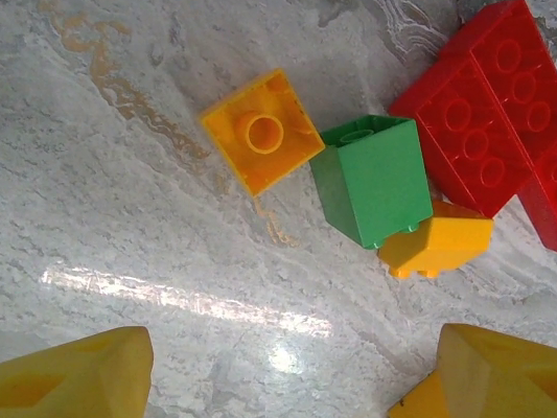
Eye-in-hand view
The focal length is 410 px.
1. Excluding the object nearer the left edge of the view, which one remains, the yellow plastic brick at column 259, row 125 or the small green studded plastic brick at column 369, row 172?
the small green studded plastic brick
2. If things can only be pushed rightward in the camera's view, which of the yellow plastic brick at column 259, row 125 or the small green studded plastic brick at column 369, row 172 should be pushed to widen the gap between them?
the small green studded plastic brick
